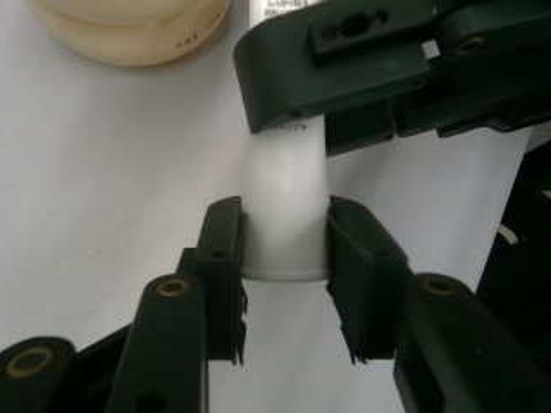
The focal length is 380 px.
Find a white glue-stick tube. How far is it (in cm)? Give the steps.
Pixel: (284, 195)
Edge pixels: (243, 199), (328, 199)
Size in the image = 328 - 243 = 85 px
Real size ≈ 1.9 cm
Distance from the camera = focal length × real size / size in the image = 380 × 1.9 / 85 = 8.5 cm
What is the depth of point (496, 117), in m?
0.125
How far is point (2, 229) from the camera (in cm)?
17.1
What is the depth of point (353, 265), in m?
0.074
